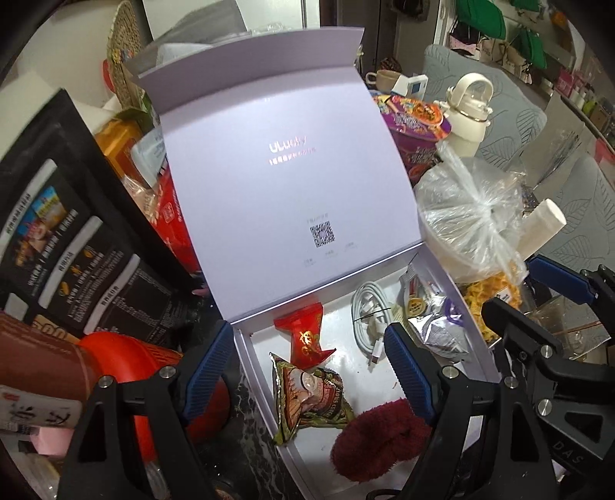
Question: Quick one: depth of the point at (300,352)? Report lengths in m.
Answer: Roughly 0.214 m.

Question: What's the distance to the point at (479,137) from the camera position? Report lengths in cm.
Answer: Roughly 29.7 cm.

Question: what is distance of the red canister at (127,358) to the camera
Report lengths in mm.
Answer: Roughly 106 mm.

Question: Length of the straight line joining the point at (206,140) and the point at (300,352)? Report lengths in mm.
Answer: Roughly 218 mm.

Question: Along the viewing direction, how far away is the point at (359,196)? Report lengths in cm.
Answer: Roughly 21.4 cm.

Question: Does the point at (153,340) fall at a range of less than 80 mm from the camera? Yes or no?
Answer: No.

